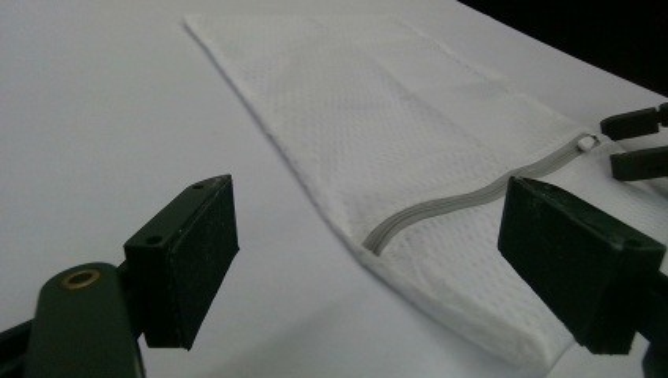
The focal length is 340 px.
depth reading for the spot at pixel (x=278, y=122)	26 centimeters
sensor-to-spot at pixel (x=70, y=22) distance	31 centimeters
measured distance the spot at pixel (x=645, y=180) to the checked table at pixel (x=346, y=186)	No checked table in view
